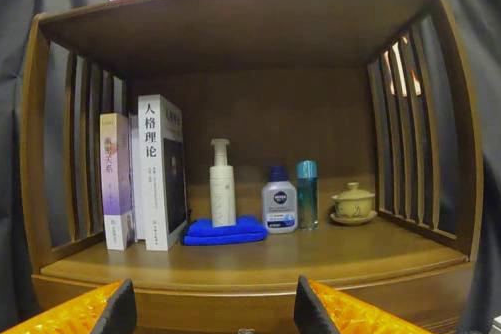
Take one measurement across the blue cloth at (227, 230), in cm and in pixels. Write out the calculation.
Actual span ≈ 12.6 cm
Edge pixels: (185, 234), (264, 227)
Span in the image = √((264 - 185)² + (234 - 227)²) = 79 px
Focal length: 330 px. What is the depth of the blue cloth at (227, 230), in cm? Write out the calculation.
Depth = focal length × actual span / span in the image = 330 × 12.6 / 79 = 52.6 cm
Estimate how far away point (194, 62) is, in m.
0.61
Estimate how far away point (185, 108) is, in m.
0.69
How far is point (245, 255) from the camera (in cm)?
43.6
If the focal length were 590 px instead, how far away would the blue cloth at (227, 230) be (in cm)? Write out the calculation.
Depth = focal length × actual span / span in the image = 590 × 12.6 / 79 = 94.1 cm
